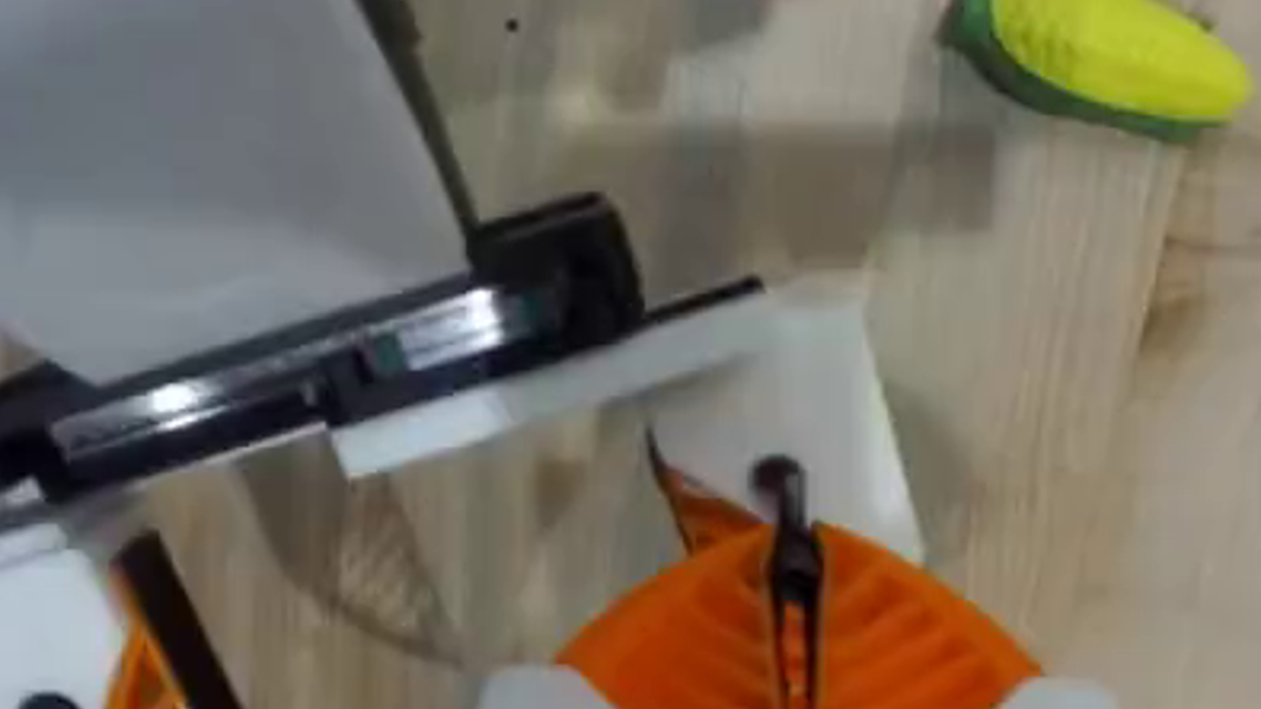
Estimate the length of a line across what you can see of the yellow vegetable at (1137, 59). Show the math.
Real size ≈ 9.2 cm
Edge pixels: (946, 15), (1254, 86)
Size in pixels = sqrt((1254 - 946)^2 + (86 - 15)^2) = 316 px
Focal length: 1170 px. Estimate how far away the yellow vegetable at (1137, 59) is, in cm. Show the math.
Depth = focal length * real size / size in pixels = 1170 * 9.2 / 316 = 34.1 cm
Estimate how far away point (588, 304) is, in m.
0.176
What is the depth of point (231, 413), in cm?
17.6
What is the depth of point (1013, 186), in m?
0.364
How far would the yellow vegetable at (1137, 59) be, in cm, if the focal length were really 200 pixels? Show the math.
Depth = focal length * real size / size in pixels = 200 * 9.2 / 316 = 5.8 cm
